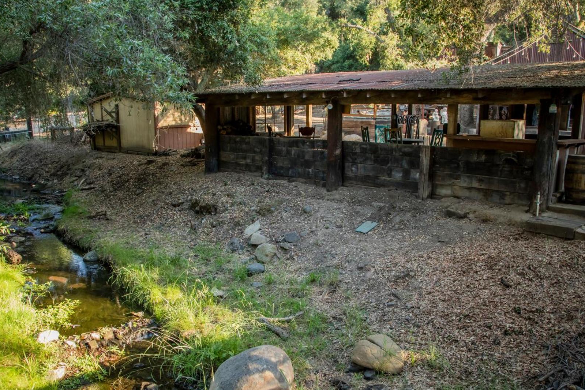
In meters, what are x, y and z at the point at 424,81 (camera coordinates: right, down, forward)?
(2.68, -2.30, 10.45)

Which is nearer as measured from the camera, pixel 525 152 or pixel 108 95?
pixel 525 152

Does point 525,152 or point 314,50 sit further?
point 314,50

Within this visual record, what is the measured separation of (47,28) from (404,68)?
20554 millimetres

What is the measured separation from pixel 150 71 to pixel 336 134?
180 inches

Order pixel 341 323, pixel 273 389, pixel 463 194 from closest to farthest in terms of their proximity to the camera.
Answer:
pixel 273 389, pixel 341 323, pixel 463 194

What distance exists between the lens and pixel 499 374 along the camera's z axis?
17.3 ft

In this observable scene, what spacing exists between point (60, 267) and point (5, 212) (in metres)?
4.73

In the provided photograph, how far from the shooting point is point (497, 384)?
16.9 ft

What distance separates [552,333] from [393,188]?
564cm

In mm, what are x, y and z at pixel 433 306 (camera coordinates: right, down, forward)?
(1887, 1495, 6780)

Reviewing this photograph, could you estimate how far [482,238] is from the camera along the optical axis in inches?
330

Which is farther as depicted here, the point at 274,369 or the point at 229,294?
the point at 229,294

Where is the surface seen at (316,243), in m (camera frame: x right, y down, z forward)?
(0.45, 0.93, 9.66)

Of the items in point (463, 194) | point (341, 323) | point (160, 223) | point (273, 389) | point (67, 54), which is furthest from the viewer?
point (160, 223)

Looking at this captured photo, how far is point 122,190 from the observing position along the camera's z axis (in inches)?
582

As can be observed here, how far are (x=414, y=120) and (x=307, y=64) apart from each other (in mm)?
6172

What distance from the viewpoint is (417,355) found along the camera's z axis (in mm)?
5839

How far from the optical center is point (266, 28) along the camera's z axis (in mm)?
14442

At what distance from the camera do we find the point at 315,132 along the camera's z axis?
75.2ft

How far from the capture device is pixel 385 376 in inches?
221

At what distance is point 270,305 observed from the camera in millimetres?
7614

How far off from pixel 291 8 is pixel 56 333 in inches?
1064
